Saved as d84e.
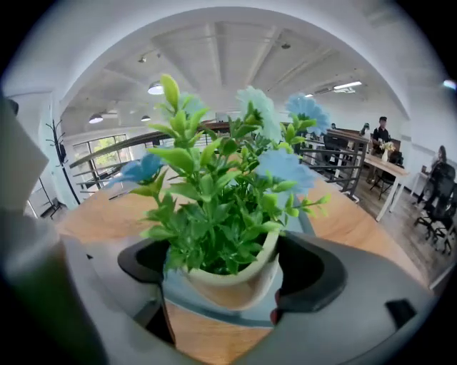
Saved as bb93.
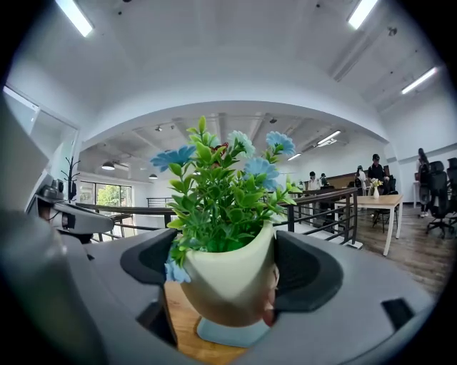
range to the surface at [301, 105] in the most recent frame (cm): 115
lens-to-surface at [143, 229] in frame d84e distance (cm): 19
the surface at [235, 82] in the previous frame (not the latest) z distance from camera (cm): 467
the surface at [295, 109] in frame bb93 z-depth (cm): 123
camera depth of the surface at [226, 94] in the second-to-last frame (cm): 546
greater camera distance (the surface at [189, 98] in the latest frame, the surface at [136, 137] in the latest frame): surface at [136, 137] in the latest frame
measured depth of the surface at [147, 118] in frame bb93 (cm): 123
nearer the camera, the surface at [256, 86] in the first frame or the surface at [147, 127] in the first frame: surface at [256, 86] in the first frame
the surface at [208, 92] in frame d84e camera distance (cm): 525
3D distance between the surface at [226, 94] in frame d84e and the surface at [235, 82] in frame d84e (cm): 96
